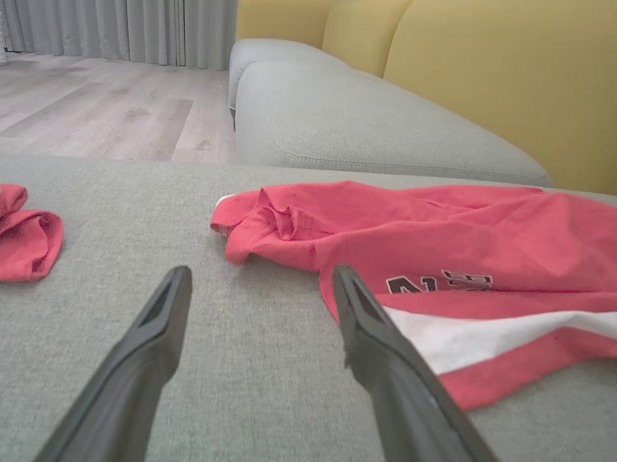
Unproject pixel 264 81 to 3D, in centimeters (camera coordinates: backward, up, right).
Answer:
(-107.2, 44.7, -13.3)

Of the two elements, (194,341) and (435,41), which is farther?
(435,41)

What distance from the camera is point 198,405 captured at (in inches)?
5.81

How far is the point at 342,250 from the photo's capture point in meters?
0.210

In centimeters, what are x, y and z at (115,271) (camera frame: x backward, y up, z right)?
(-20.5, -2.4, -11.8)

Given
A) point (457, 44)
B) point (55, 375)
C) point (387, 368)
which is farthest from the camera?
point (457, 44)

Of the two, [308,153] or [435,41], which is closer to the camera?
[308,153]

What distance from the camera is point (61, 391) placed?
0.457ft

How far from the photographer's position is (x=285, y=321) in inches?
7.72

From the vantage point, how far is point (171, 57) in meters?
3.228

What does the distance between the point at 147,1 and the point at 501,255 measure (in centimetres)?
372.1

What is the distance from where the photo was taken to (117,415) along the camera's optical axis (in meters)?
0.056

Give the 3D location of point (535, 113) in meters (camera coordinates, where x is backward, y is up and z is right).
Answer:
(-0.840, 0.255, 0.490)

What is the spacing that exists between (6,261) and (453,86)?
1.209 metres

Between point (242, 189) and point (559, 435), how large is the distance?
0.275m

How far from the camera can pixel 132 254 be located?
0.221m

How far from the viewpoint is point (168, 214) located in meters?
0.270

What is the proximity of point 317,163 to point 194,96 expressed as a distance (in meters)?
1.984

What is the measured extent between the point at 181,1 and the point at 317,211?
142.11 inches

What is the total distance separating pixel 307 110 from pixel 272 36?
2148 millimetres

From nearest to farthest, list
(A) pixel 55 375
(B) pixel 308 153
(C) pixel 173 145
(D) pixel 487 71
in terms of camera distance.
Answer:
1. (A) pixel 55 375
2. (B) pixel 308 153
3. (D) pixel 487 71
4. (C) pixel 173 145

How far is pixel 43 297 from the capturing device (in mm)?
178

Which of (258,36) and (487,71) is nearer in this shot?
(487,71)
